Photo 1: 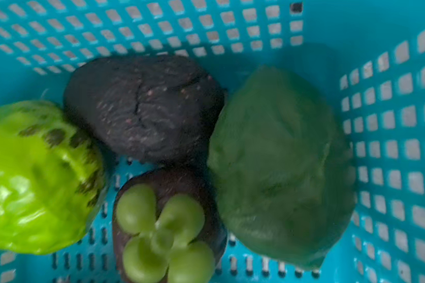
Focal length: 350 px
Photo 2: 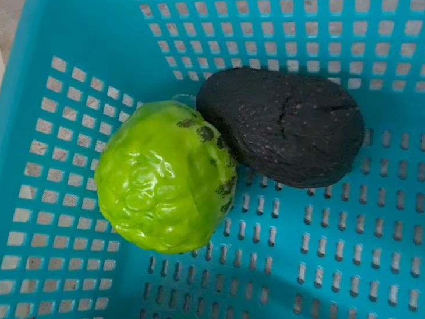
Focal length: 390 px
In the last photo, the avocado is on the right.
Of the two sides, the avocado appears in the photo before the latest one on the left.
